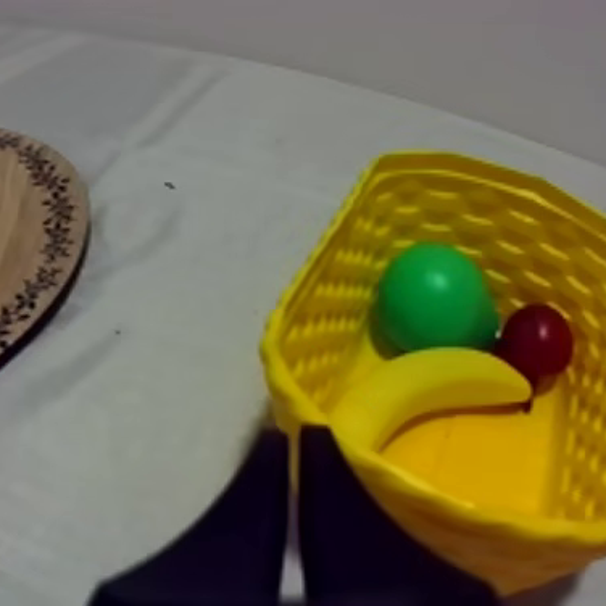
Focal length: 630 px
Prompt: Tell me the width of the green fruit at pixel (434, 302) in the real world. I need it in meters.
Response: 0.065 meters.

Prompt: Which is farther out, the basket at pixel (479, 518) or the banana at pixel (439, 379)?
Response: The banana.

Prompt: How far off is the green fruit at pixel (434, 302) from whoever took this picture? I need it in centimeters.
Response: 33.6 centimeters.

